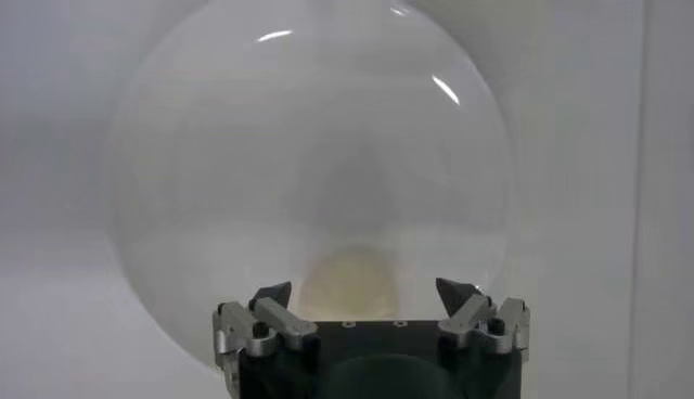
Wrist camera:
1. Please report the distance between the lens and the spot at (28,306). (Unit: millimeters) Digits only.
259
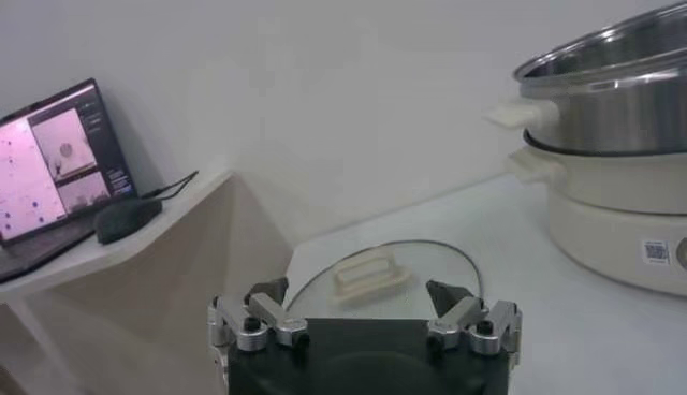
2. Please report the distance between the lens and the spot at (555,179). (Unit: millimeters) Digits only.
349
